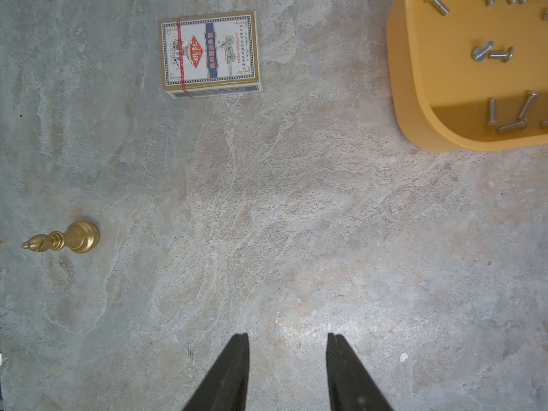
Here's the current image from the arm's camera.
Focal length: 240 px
In reality, the box at [218, 53] is 3 inches wide.
